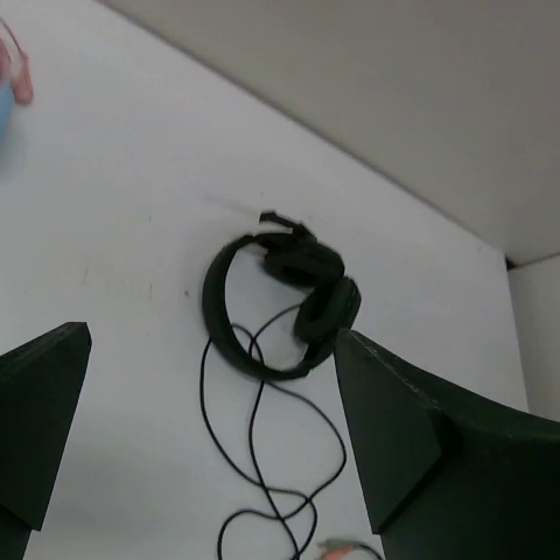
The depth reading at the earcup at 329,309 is 49.2 cm.
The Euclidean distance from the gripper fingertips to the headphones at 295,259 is 35.7 cm.
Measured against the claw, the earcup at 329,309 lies right.
